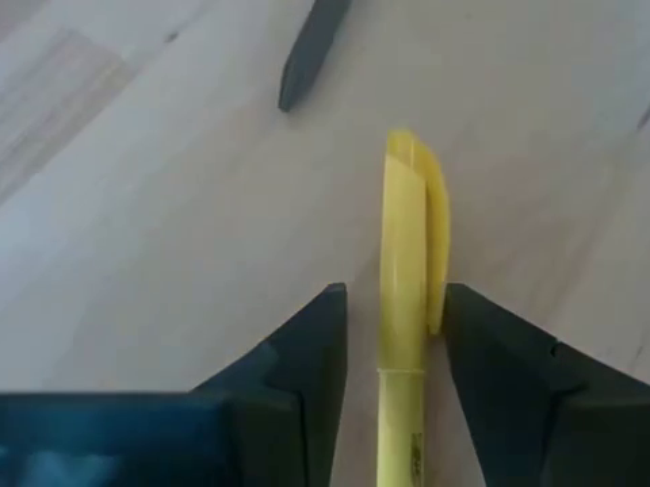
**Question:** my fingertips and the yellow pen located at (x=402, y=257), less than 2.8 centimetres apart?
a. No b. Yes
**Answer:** b

